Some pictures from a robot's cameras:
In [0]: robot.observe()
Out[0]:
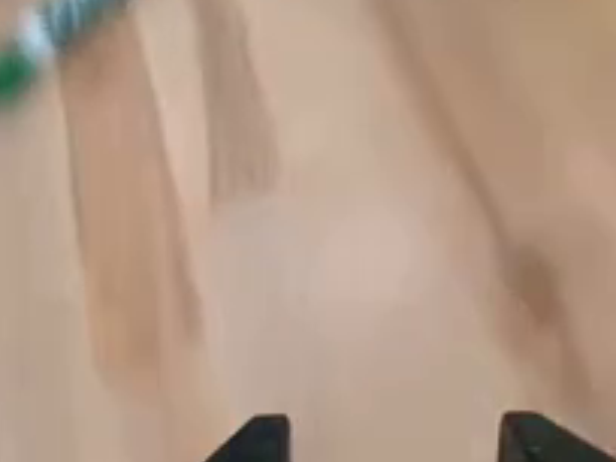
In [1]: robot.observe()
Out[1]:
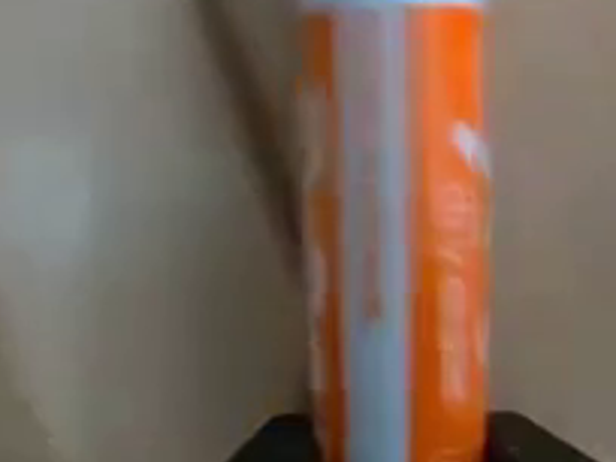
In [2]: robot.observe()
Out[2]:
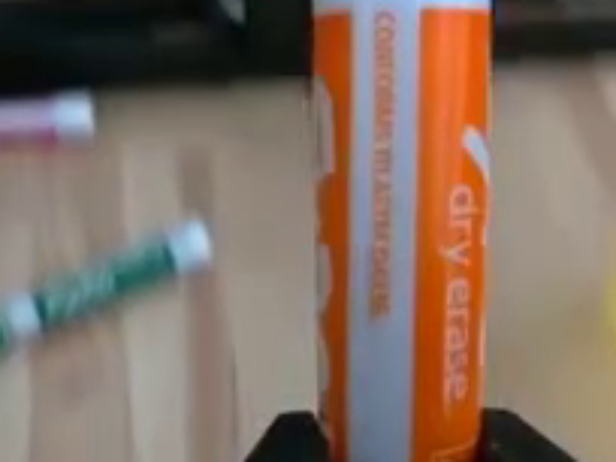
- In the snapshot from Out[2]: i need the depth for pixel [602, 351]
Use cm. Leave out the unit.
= 43
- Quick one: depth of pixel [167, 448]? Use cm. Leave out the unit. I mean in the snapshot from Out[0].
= 31
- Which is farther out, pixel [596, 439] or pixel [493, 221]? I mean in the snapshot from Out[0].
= pixel [493, 221]
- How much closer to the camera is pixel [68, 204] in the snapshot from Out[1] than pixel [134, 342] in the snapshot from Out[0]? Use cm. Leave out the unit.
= 23
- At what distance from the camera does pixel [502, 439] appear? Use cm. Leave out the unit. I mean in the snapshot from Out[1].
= 10
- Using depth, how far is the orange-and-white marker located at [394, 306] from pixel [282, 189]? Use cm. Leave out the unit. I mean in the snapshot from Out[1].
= 2
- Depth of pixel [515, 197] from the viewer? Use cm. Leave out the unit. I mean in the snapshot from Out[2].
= 49
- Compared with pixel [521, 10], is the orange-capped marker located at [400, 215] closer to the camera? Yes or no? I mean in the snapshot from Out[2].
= Yes.
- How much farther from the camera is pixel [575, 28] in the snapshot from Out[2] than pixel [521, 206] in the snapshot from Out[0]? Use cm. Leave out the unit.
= 25
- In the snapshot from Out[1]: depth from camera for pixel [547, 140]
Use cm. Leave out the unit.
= 11
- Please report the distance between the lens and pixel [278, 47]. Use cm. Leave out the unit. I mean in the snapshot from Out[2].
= 53
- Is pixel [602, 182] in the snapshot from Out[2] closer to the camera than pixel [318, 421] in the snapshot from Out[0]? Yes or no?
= No.
